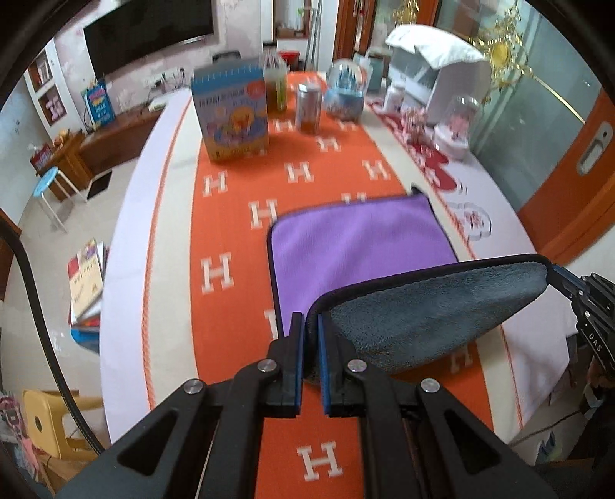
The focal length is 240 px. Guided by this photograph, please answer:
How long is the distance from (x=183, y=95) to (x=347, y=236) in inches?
31.06

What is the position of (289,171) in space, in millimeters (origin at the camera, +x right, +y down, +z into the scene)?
(-30, -159, 404)

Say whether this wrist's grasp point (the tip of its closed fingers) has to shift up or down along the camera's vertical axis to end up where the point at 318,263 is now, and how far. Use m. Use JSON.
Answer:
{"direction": "up", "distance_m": 0.030}

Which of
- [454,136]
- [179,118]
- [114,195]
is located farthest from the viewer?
[114,195]

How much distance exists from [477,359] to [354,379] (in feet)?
1.05

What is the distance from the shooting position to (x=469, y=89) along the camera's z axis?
0.40 metres

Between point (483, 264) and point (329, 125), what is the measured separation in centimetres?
48.2

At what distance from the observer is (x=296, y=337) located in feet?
0.31

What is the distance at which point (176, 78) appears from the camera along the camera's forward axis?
1344 mm

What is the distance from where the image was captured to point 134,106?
138.7 centimetres

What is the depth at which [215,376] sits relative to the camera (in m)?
0.24

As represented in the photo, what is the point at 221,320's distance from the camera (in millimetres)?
277

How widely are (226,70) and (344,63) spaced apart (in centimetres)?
29.2

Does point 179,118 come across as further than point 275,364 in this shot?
Yes

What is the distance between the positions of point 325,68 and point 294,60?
29.8 centimetres

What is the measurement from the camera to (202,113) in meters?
0.31

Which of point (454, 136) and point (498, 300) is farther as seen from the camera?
point (454, 136)

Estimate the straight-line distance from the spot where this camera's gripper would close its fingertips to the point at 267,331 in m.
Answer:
0.16

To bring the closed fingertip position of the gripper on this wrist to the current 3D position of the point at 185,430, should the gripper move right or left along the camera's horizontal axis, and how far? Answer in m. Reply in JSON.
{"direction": "left", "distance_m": 0.032}

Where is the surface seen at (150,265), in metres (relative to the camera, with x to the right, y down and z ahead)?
(-0.239, 0.007, 0.306)

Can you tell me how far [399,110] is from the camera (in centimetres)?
53.9

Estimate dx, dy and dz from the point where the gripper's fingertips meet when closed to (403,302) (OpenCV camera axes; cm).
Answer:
(5.9, -0.9, 0.2)

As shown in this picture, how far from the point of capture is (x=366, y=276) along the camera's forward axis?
0.31 metres

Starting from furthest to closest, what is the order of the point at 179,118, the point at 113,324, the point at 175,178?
the point at 179,118, the point at 175,178, the point at 113,324

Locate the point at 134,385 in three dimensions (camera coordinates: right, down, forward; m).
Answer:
(-0.231, 0.169, 0.221)

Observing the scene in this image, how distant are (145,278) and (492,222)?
0.66 meters

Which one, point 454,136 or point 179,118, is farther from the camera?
point 179,118
